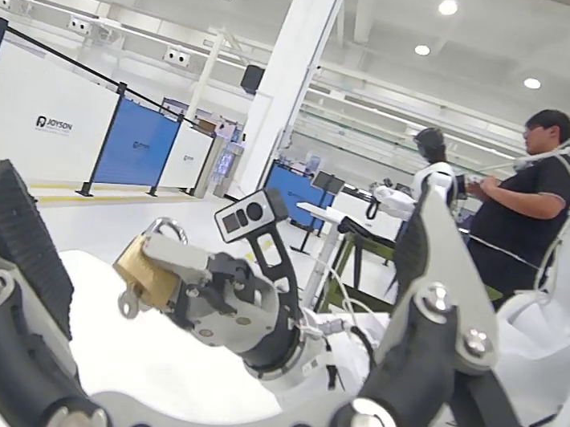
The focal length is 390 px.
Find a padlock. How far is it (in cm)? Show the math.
Position in the image: (152, 283)
Edge pixels: (127, 248), (167, 302)
Apparent span = √((167 − 127)² + (302 − 248)²) = 67 px
Real span ≈ 4.7 cm
Distance = focal length × real span ÷ apparent span = 390 × 4.7 ÷ 67 = 27.4 cm
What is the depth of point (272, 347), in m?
0.313
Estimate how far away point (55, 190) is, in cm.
343.7
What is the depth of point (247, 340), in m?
0.303
